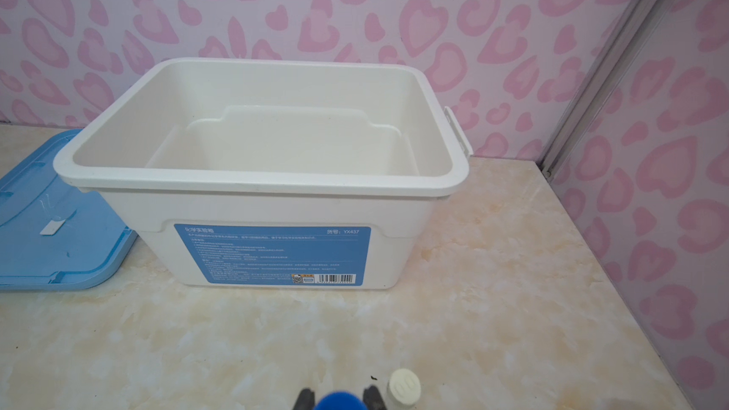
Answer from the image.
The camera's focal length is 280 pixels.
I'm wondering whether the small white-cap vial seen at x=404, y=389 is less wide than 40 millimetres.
yes
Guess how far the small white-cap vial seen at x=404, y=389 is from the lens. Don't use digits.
one hundred thirty millimetres
